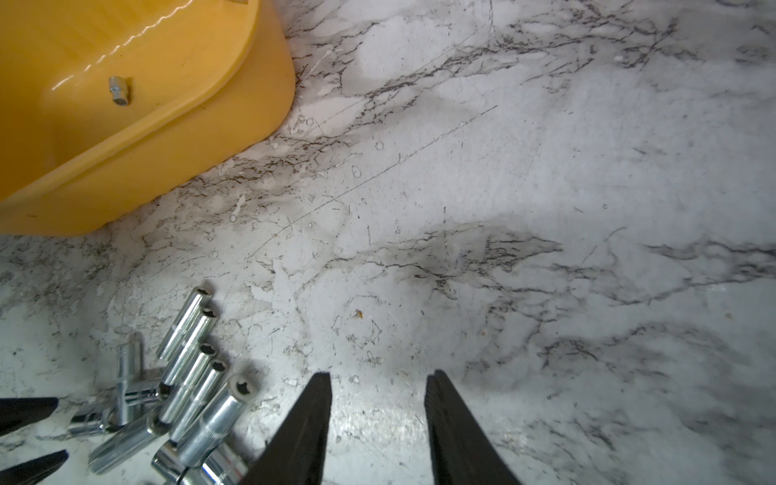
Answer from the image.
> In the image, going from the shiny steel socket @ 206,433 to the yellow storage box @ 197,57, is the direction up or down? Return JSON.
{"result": "up"}
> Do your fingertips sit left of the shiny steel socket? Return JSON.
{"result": false}
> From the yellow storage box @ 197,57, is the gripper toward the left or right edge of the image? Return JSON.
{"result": "right"}
